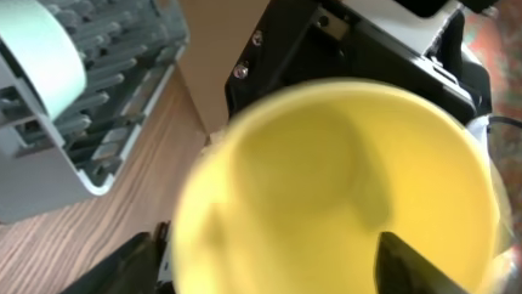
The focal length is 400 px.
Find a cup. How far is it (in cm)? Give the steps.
Position in the image: (29, 30)
Edges: (15, 60), (63, 28)
Apparent size = √((63 - 15)² + (60 - 28)²) = 58 px
True size ≈ 4.7 cm
Depth = focal length × true size / apparent size = 400 × 4.7 / 58 = 32.4 cm
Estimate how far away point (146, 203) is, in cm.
64.2
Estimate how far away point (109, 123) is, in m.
0.472
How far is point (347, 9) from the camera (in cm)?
19.9
